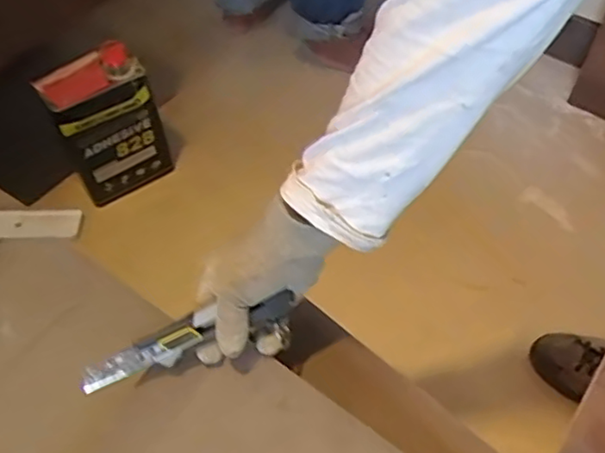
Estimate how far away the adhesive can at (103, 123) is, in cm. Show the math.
Opposite edges: (77, 57), (144, 185)
Physical span: about 26.4 cm
Span in the image = sqrt((144 - 77)^2 + (185 - 57)^2) = 144 px
Focal length: about 640 px
Depth = focal length * physical span / span in the image = 640 * 26.4 / 144 = 117.3 cm
